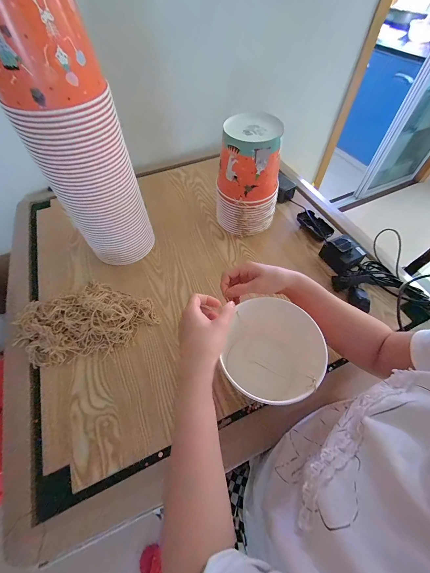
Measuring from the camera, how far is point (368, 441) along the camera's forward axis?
9.79 inches

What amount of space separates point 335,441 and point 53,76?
1.924ft

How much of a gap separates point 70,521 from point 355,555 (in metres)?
0.386

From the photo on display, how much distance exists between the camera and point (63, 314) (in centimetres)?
47.5

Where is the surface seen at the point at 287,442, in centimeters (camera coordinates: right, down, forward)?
(11.8, 25.3, 37.7)

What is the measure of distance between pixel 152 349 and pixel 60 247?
41.4 centimetres

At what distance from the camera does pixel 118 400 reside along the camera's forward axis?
431 millimetres

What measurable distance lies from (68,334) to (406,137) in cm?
235.5

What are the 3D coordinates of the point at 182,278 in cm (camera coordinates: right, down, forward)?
(-8.0, -2.0, 58.2)

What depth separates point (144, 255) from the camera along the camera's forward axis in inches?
24.16

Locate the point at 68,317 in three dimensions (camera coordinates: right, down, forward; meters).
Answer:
(-0.296, 0.063, 0.472)

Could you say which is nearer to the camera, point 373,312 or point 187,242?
point 373,312

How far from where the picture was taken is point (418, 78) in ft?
4.605

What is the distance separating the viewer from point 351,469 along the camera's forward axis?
0.240m

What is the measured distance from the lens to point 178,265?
23.88 inches

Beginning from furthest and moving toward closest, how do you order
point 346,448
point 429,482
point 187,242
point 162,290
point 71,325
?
point 187,242 > point 162,290 > point 71,325 > point 346,448 > point 429,482

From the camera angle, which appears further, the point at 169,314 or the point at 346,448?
the point at 169,314

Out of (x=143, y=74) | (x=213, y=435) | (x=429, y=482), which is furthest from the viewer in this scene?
(x=143, y=74)

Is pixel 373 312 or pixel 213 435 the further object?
pixel 373 312

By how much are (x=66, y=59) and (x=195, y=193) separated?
18.68 inches

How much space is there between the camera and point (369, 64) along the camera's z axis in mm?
1581

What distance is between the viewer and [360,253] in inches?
21.75

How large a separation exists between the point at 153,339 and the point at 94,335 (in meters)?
0.118
